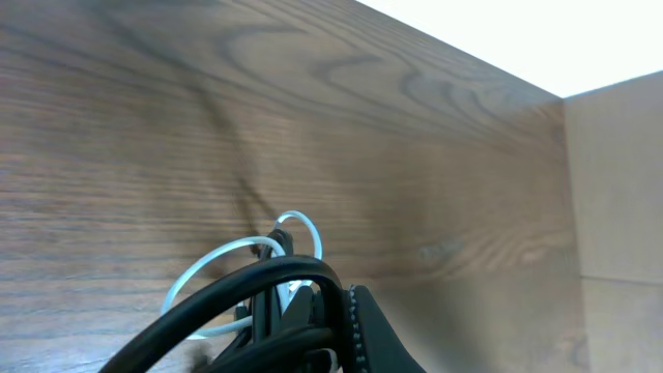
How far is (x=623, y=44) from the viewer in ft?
1.847

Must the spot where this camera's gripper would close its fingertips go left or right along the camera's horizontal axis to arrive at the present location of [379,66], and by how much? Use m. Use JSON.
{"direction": "right", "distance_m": 0.058}

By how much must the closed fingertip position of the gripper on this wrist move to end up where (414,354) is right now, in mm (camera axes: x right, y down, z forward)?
(99, 170, 311)

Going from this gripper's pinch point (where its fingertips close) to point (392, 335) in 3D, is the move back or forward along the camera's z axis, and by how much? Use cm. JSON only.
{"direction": "back", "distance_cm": 2.7}

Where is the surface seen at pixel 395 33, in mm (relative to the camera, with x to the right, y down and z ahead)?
(82, -205, 448)

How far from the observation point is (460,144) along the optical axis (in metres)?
0.512

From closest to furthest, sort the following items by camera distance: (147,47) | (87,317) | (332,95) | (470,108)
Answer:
1. (87,317)
2. (147,47)
3. (332,95)
4. (470,108)

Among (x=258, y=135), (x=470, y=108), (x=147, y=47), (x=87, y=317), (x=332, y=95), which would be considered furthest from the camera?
(x=470, y=108)

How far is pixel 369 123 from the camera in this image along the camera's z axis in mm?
401

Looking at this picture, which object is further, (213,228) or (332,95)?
(332,95)

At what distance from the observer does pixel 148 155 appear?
0.257m

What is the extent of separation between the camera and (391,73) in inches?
17.09

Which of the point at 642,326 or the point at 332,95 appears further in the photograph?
the point at 642,326

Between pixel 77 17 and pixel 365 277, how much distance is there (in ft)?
1.110

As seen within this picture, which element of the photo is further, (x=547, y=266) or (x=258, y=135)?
(x=547, y=266)

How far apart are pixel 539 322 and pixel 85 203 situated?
70.2 cm

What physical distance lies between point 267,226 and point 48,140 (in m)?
0.170

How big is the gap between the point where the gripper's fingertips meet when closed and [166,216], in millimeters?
209

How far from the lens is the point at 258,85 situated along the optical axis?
319 mm

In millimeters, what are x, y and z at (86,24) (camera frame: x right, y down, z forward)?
(-180, -118, 241)

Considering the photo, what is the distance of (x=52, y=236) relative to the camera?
0.218 metres

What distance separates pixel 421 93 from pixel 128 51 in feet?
1.149

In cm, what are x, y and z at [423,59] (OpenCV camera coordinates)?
(12.7, -18.2, 47.8)

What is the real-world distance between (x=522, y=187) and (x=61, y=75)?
668mm

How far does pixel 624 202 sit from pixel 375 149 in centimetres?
62.6

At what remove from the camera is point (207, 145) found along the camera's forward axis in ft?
0.934

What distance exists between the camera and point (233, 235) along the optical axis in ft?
0.951
